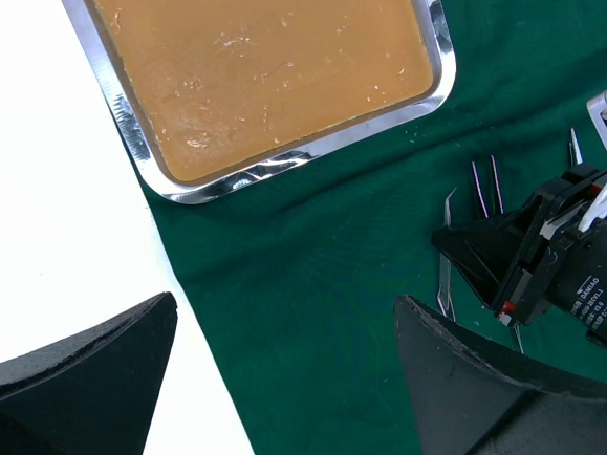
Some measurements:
Find the left/right offset of the tray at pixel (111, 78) relative to the tips of the gripper. In cm, please. Reply in plain English.
Estimate: 12.3 centimeters left.
What is the separation between the fingertips and the green cloth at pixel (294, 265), in cm? Reply in plain English.
Roughly 18.0 centimeters.
Determine the axial distance between the fingertips and the tray. In cm, please. Reply in plain English.
Approx. 18.1 centimeters.
